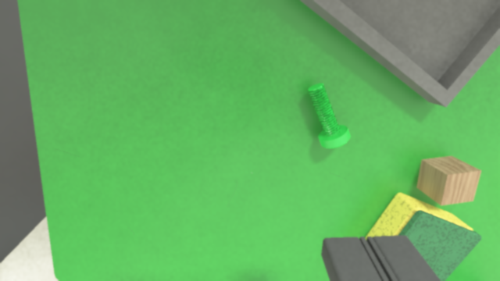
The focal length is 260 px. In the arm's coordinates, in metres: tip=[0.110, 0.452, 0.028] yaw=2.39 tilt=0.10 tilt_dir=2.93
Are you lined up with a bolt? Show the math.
Bolt: at (327, 119)
Going straight down, the gripper lands at: (295, 148)
Gap right in the picture ~ 0.016 m
Gap up in the picture ~ 0.024 m
Picture right, in the arm's axes = (cos(yaw), sin(yaw)) = (cos(2.39), sin(2.39)) = (-0.731, 0.683)
Picture up, in the arm's axes = (-sin(yaw), cos(yaw)) = (-0.683, -0.731)
Move = gap right * picture right + gap up * picture up = 0.016 * (-0.731, 0.683) + 0.024 * (-0.683, -0.731) = (-0.028, -0.007) m
Goal = tip + move = (0.110, 0.452) + (-0.028, -0.007) = (0.082, 0.445) m
Distance to move = sqrt((-0.028)**2 + (-0.007)**2) = 0.029 m
Lined up (within 0.02 m)? 0.029 >= 0.02, so no
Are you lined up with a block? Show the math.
Block: at (448, 180)
Going straight down, the gripper lands at: (295, 148)
Gap right in the picture ~ 0.098 m
Gap up in the picture ~ -0.019 m
Picture right, in the arm's axes = (cos(yaw), sin(yaw)) = (cos(2.39), sin(2.39)) = (-0.731, 0.683)
Picture up, in the arm's axes = (-sin(yaw), cos(yaw)) = (-0.683, -0.731)
Move = gap right * picture right + gap up * picture up = 0.098 * (-0.731, 0.683) + (-0.019) * (-0.683, -0.731) = (-0.059, 0.081) m
Goal = tip + move = (0.110, 0.452) + (-0.059, 0.081) = (0.051, 0.533) m
Distance to move = sqrt((-0.059)**2 + 0.081**2) = 0.100 m
Lined up (within 0.02 m)? 0.100 >= 0.02, so no
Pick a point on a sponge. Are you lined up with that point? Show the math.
Sponge: at (428, 232)
Going straight down, the gripper lands at: (295, 148)
Gap right in the picture ~ 0.090 m
Gap up in the picture ~ -0.058 m
Picture right, in the arm's axes = (cos(yaw), sin(yaw)) = (cos(2.39), sin(2.39)) = (-0.731, 0.683)
Picture up, in the arm's axes = (-sin(yaw), cos(yaw)) = (-0.683, -0.731)
Move = gap right * picture right + gap up * picture up = 0.090 * (-0.731, 0.683) + (-0.058) * (-0.683, -0.731) = (-0.026, 0.104) m
Goal = tip + move = (0.110, 0.452) + (-0.026, 0.104) = (0.084, 0.556) m
Distance to move = sqrt((-0.026)**2 + 0.104**2) = 0.107 m
Lined up (within 0.02 m)? 0.107 >= 0.02, so no
